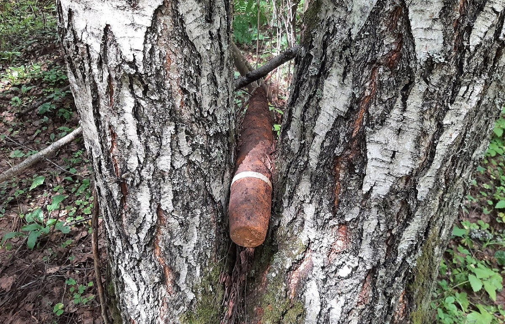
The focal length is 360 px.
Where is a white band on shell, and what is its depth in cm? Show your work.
Position in the image: (251, 175)
Edge pixels: (233, 176), (269, 180)
Apparent span = sqrt((269 - 233)^2 + (180 - 176)^2) = 36 px
Real span: about 7.6 cm
Depth = focal length * real span / apparent span = 360 * 7.6 / 36 = 76.0 cm
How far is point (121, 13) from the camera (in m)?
0.539
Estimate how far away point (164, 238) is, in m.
0.693
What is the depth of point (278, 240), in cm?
74.6
